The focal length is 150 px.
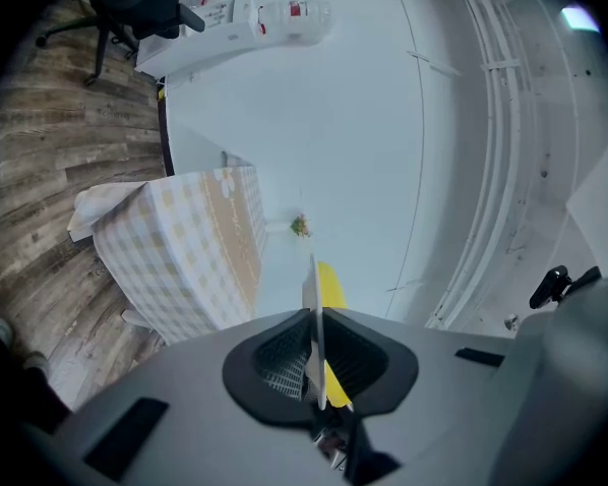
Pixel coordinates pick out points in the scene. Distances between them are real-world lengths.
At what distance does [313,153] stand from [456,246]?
2.18 metres

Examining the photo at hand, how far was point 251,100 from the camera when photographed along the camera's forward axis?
0.78m

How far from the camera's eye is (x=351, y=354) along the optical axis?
74mm

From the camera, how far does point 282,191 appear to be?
1102 millimetres

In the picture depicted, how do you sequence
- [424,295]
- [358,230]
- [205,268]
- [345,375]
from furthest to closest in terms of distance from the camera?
[424,295] → [358,230] → [205,268] → [345,375]

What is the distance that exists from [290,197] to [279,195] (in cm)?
8.5

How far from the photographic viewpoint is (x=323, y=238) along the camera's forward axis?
130.9cm

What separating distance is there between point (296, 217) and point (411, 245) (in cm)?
125.9

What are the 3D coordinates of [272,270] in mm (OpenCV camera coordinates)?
(-293, 264, 1431)

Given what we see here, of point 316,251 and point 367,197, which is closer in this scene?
point 367,197

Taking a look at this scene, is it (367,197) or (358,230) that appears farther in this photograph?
(358,230)

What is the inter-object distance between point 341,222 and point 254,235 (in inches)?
28.02

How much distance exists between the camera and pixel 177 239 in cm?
28.4

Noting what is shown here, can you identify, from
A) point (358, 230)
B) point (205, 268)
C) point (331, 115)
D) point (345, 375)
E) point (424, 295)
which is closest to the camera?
point (345, 375)

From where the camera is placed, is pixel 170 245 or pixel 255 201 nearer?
pixel 170 245

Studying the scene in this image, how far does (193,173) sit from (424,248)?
204.9cm

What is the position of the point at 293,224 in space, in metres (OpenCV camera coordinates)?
(-0.082, -0.143, 1.162)

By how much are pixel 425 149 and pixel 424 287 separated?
6.018ft

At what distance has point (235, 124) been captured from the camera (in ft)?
2.80

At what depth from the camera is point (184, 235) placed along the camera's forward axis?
1.015 ft

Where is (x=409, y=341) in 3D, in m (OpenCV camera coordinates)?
(0.050, 0.048, 0.058)

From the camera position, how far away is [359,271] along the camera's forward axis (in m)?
1.53

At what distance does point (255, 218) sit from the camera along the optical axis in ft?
3.08
